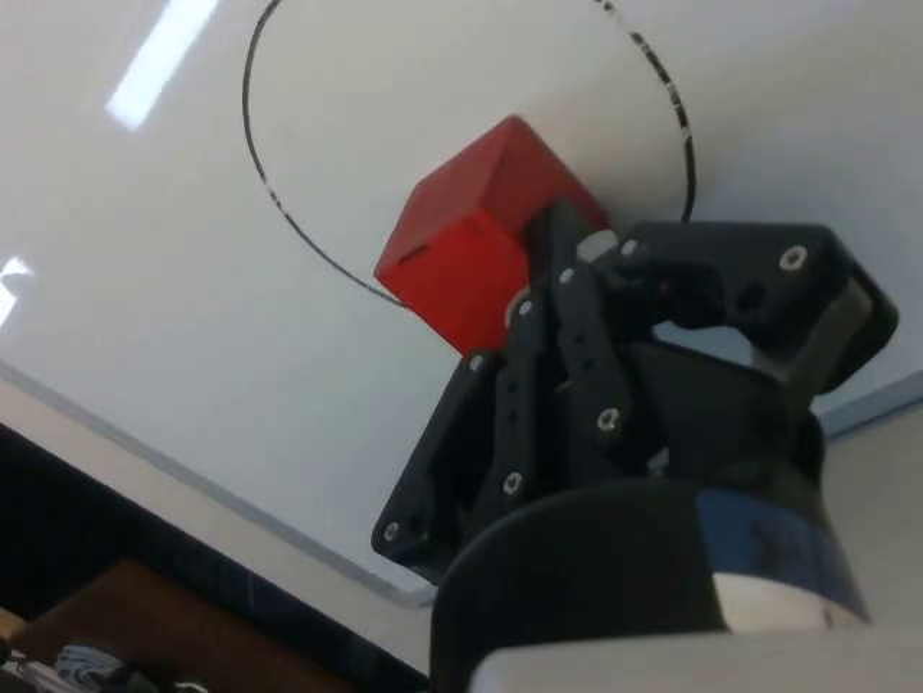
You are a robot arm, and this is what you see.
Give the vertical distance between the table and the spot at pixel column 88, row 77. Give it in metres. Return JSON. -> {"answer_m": 0.000}
